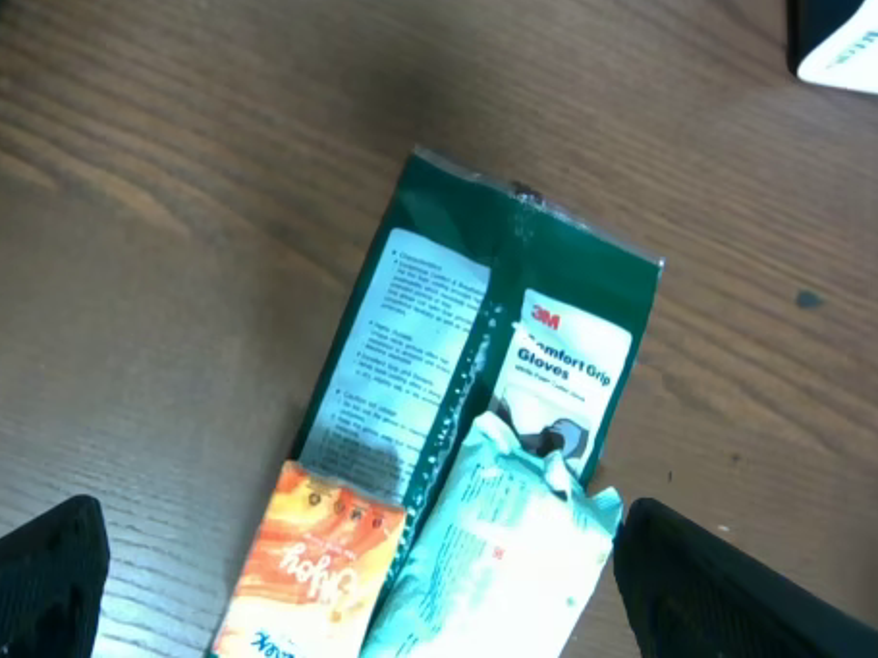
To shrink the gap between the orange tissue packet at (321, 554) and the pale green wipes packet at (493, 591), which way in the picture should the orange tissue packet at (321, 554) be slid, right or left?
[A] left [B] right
B
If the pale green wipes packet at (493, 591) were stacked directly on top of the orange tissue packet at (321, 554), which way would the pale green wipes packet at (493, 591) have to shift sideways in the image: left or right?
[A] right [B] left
B
